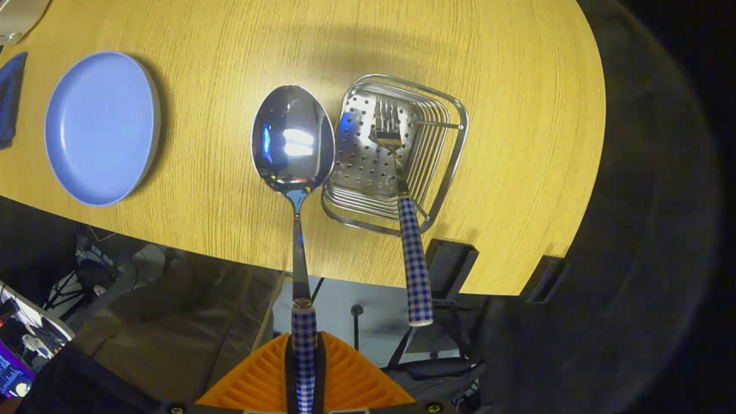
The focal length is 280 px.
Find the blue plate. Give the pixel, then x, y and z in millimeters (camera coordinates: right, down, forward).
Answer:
(101,127), at (-301, -120, 208)

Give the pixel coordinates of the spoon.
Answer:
(293, 139)

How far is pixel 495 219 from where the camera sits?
309mm

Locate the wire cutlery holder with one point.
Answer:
(438,154)

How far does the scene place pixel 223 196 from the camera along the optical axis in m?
0.26

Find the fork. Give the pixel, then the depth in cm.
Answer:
(407, 205), 18.1 cm

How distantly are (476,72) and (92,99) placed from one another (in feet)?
1.45

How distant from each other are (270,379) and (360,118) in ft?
0.76

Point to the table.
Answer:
[283,8]

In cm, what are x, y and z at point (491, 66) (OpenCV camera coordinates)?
(14.2, -17.1, 24.7)

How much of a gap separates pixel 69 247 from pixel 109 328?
4.329ft

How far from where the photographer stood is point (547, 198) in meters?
0.31

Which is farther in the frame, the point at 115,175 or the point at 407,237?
the point at 115,175

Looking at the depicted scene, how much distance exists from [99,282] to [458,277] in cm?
167.7

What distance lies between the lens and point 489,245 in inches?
12.63

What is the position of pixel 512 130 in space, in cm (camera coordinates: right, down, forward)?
(16.5, -9.7, 27.4)

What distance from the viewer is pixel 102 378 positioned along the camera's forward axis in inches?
5.40

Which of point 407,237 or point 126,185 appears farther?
point 126,185

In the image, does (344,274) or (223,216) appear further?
(344,274)

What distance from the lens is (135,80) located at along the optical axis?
0.20m

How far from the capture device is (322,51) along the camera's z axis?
0.23 m

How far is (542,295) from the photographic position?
0.35 m
